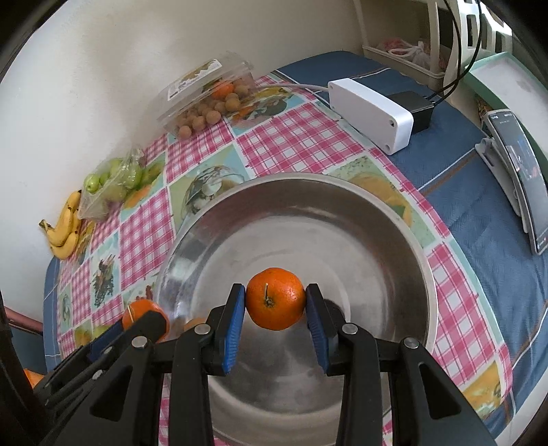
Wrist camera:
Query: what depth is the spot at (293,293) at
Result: 11.1 centimetres
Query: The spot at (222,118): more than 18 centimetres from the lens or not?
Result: yes
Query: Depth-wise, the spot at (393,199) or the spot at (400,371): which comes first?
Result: the spot at (400,371)
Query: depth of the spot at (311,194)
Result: 17.4 centimetres
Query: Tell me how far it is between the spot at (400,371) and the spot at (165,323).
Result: 13.8 centimetres
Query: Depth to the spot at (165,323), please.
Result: 12.1 centimetres
